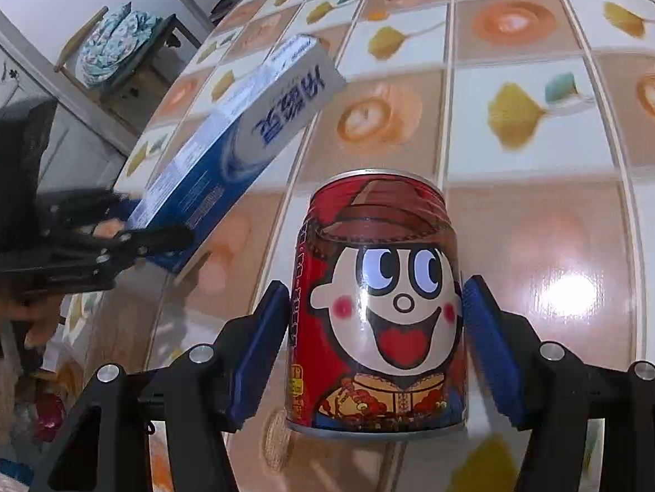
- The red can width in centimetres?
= 5.6
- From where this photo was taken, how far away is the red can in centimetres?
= 9.0
